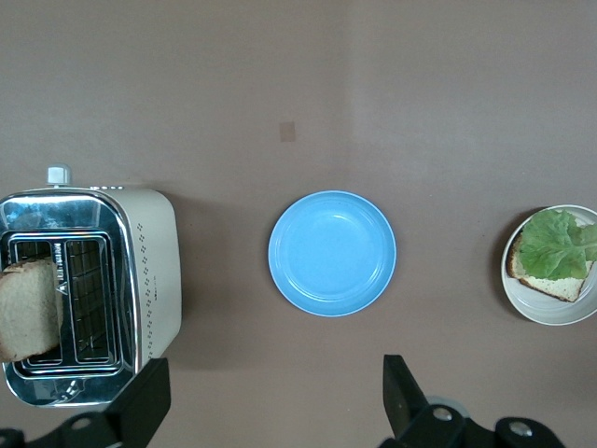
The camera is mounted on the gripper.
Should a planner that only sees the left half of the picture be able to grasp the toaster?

Yes.

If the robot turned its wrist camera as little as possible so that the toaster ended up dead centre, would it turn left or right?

Left.

